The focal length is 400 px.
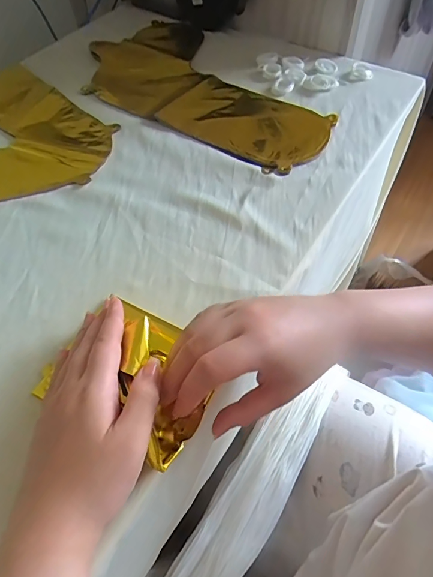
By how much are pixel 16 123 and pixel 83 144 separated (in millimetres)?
114

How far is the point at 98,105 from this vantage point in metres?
0.549

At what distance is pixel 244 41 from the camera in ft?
2.078

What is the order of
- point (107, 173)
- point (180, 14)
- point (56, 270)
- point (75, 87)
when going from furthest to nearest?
point (180, 14) > point (75, 87) > point (107, 173) > point (56, 270)

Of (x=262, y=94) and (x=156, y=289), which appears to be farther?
(x=262, y=94)

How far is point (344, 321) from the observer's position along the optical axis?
29.5 centimetres

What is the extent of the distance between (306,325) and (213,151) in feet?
0.929

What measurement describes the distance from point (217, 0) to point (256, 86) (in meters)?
0.193

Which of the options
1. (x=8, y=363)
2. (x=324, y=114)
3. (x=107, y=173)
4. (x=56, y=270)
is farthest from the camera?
(x=324, y=114)

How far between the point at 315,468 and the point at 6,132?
0.582 meters

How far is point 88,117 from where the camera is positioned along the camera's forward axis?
0.525m

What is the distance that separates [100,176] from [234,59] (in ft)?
1.048

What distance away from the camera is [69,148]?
0.490m

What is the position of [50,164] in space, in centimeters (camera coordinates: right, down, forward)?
(-19.8, -14.7, 47.1)

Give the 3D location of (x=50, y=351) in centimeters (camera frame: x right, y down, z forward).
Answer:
(-13.9, 5.3, 33.2)

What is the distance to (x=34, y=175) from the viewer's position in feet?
1.519

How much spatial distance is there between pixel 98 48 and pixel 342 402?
0.629 m

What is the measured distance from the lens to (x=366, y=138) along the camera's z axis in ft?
1.578

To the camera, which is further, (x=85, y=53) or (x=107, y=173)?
(x=85, y=53)

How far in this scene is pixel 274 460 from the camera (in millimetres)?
475

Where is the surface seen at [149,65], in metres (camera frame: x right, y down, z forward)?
(-0.100, -0.330, 0.587)

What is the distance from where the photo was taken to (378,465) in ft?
1.471

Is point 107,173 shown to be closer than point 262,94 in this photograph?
Yes
